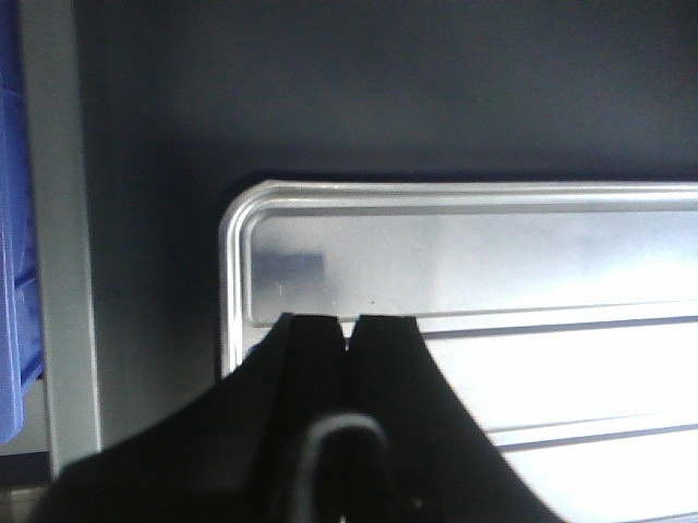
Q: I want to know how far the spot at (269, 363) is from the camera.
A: 93 millimeters, roughly.
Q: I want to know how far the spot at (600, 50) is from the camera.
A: 176 millimeters, roughly.
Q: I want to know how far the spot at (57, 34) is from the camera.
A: 143 millimeters, roughly.
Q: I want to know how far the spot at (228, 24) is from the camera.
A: 156 millimeters, roughly.
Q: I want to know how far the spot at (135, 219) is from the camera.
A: 162 millimeters, roughly.
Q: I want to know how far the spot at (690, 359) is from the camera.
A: 200 millimeters, roughly.
